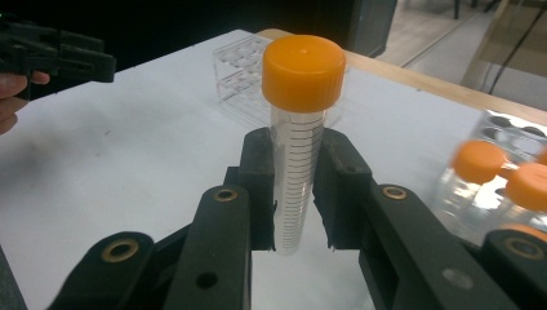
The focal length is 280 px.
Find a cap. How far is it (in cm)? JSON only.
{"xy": [527, 182], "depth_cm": 11.8}
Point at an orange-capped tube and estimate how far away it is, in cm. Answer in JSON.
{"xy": [305, 60], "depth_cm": 6.3}
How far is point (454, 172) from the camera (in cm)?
13.6
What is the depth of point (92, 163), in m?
0.31
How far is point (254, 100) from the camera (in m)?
0.35
